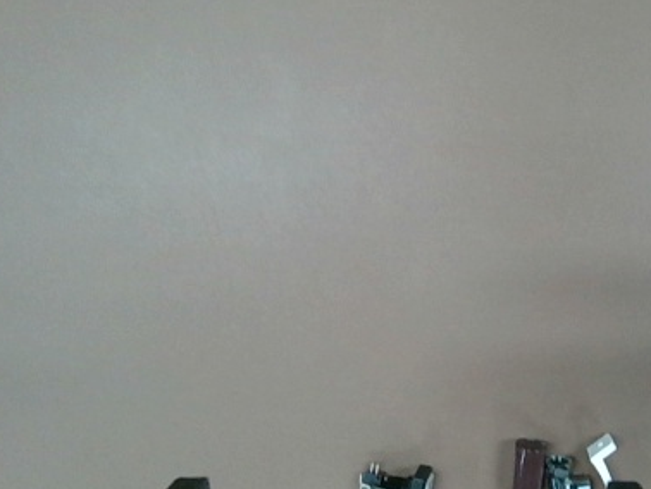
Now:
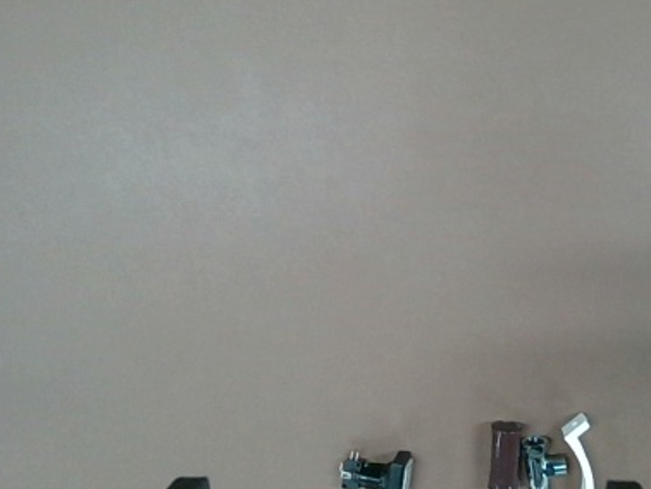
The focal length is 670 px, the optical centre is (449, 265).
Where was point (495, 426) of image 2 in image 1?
[519, 443]
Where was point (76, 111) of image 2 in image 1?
[108, 108]
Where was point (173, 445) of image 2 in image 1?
[190, 450]
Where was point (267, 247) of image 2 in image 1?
[295, 252]
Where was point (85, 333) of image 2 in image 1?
[106, 333]
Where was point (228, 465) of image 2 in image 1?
[242, 473]
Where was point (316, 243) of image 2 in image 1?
[344, 250]
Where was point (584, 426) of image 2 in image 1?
[610, 447]
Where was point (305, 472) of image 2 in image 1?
[323, 483]
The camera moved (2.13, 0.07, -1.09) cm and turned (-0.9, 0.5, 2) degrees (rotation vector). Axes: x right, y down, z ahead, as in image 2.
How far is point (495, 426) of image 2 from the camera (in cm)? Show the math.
In image 1: (519, 443)
Lens distortion: small
Corrected for the turn = (519, 443) rotated by (0.9, -0.5, -2) degrees = (519, 429)
Parallax in x = 519 − 495 = 24 px
Pixels from centre = 519 − 449 = 70 px
Depth = (focal length × move right − pixels from centre × move ahead) ÷ parallax = (670 × 2.13 − 70 × (-1.09)) ÷ 24 = (1427.1 − (-76.3)) ÷ 24 = 1503.4 ÷ 24 = 62.6 cm
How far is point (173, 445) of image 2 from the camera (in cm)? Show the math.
In image 1: (190, 450)
Lens distortion: small
Corrected for the turn = (190, 450) rotated by (0.9, -0.5, -2) degrees = (191, 448)
Parallax in x = 191 − 173 = 18 px
Pixels from centre = 191 − 449 = -258 px
Depth = (focal length × move right − pixels from centre × move ahead) ÷ parallax = (670 × 2.13 − (-258) × (-1.09)) ÷ 18 = (1427.1 − 281.22) ÷ 18 = 1145.88 ÷ 18 = 63.7 cm
